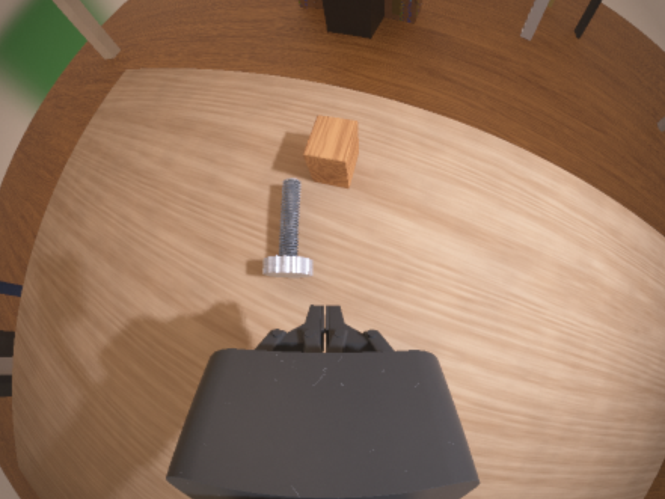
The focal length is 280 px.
Estimate the distance from the camera to the bolt near column 288, row 237.
26.8 cm

Estimate the distance from the camera to the surface at column 519, row 150.
29.4 cm

Estimate the distance from the camera to the block near column 332, row 151.
24.9 cm

